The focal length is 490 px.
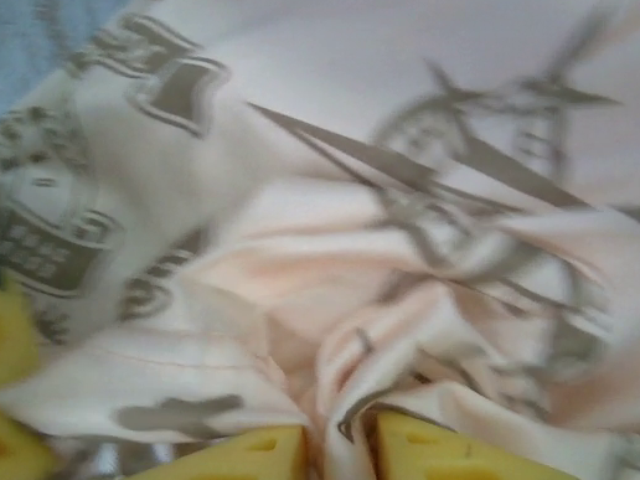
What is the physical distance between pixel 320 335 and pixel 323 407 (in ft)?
0.06

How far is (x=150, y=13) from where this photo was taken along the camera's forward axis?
0.490 feet

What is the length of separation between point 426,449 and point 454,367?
20 mm

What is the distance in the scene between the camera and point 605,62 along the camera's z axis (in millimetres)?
116

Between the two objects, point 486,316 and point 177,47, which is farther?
point 177,47

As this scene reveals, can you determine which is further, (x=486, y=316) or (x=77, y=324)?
(x=77, y=324)

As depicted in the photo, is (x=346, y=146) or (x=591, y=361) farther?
(x=346, y=146)

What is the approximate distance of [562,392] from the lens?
96 millimetres

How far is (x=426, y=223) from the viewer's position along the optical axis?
0.10 meters

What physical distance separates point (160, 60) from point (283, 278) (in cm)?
8.2

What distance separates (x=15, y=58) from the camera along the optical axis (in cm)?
18.9

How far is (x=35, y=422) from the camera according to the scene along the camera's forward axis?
8.7 cm

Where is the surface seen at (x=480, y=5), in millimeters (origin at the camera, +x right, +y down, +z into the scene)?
(45, -66, 136)

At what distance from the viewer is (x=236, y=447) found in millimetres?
77

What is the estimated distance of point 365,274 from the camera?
0.10 m

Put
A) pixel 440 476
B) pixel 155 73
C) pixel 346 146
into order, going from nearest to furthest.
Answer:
pixel 440 476
pixel 346 146
pixel 155 73

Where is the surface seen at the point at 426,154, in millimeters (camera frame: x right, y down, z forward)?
(24, -20, 111)

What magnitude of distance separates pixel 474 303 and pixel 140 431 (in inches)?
2.66

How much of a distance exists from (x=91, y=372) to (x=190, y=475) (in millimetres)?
31

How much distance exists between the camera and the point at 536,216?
0.10 metres

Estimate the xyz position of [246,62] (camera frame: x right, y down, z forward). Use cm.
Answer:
(-1.9, -4.6, 12.9)

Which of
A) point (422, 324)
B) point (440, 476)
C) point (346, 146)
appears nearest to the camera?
point (440, 476)

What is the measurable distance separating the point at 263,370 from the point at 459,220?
52mm
